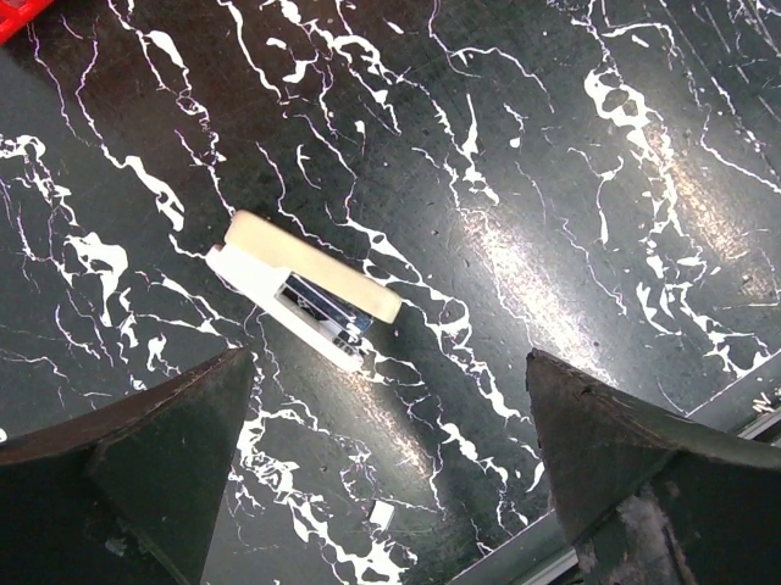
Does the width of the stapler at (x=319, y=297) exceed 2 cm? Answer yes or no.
yes
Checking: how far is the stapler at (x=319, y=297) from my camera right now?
27.4 cm from the camera.
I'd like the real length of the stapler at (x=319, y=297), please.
I'd put the stapler at (x=319, y=297) at 9.5 cm.
